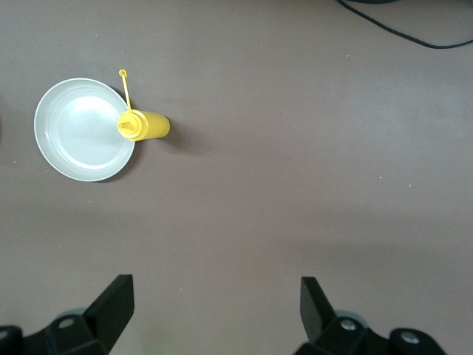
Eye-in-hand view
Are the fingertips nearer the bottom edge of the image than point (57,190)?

yes

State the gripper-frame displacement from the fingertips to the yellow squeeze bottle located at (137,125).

left: 13.7 centimeters, up: 10.8 centimeters, forward: 27.4 centimeters

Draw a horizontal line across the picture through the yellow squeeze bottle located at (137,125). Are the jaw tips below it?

yes

